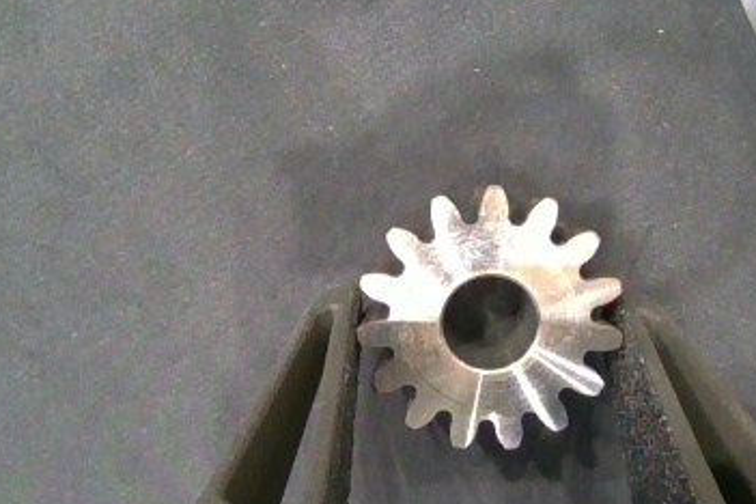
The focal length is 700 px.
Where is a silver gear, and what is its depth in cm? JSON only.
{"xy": [487, 253], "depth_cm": 10.9}
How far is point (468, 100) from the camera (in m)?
0.126
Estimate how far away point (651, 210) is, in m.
0.131
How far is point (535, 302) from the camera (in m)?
0.111
